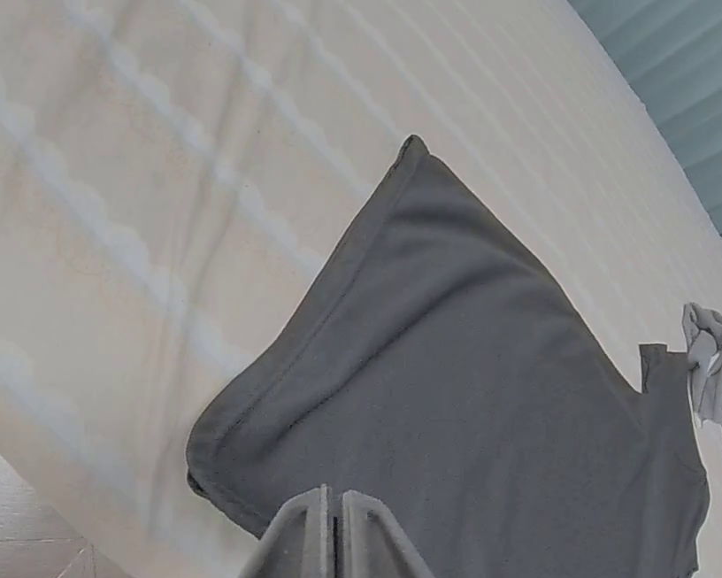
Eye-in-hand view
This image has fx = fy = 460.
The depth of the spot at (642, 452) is 0.44 m.
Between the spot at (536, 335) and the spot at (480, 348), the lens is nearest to the spot at (480, 348).
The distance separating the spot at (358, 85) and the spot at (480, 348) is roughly 0.22 m.
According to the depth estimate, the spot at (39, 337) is 0.17 m from the camera.
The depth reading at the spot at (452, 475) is 0.27 m.
